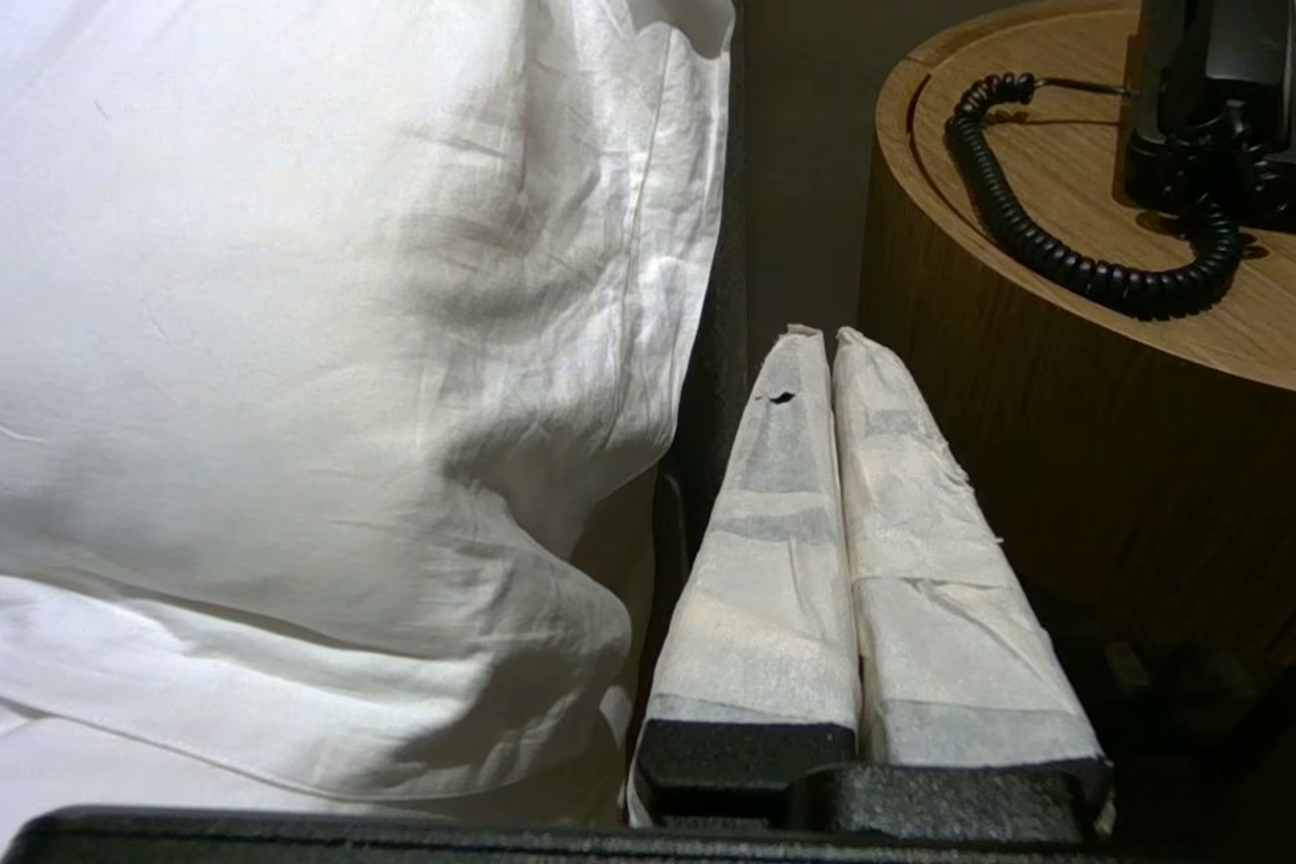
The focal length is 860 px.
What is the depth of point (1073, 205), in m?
0.399
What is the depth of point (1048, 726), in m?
0.073
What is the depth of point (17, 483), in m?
0.239
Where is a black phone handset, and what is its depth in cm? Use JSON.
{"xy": [1205, 90], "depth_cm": 34.8}
